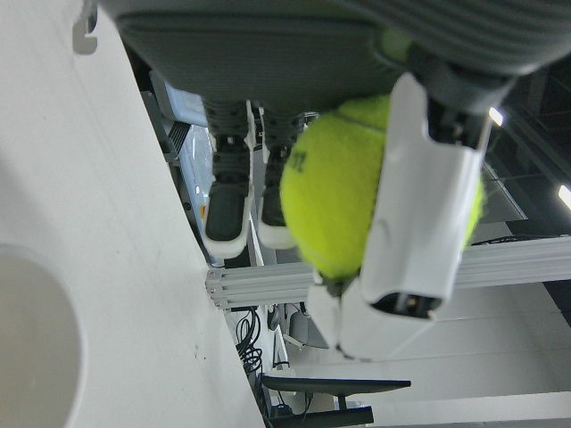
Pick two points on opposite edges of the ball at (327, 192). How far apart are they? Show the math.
Real size ≈ 4.3 cm
Edges: (315, 269), (342, 103)
Size in pixels = √((342 - 315)² + (269 - 103)²) = 168 px
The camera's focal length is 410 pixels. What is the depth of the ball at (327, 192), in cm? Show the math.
Depth = focal length · real size / size in pixels = 410 · 4.3 / 168 = 10.5 cm
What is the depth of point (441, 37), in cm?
6.2
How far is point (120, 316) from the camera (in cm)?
42.6
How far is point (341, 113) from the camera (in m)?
0.103
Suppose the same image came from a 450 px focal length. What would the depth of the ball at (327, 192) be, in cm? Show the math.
Depth = focal length · real size / size in pixels = 450 · 4.3 / 168 = 11.5 cm
